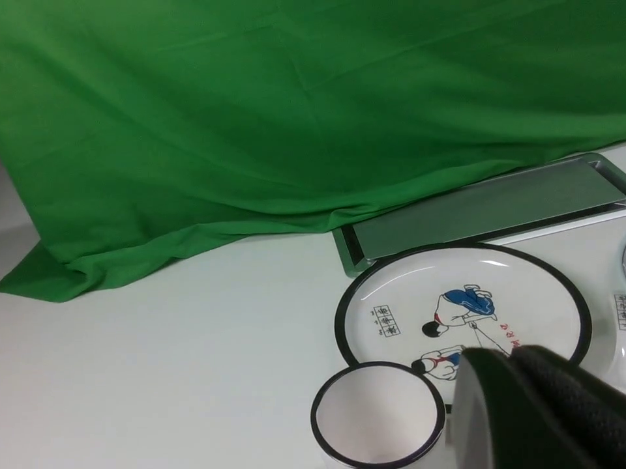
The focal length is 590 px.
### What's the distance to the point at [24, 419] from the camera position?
It's 500 mm away.

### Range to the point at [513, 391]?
About 100 mm from the camera.

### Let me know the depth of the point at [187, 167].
Looks like 627 mm.

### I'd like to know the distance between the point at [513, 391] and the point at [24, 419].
Close to 510 mm.

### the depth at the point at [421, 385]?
I'd say 362 mm.

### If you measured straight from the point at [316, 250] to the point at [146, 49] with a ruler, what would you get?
Roughly 263 mm.

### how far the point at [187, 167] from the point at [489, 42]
My estimate is 335 mm.

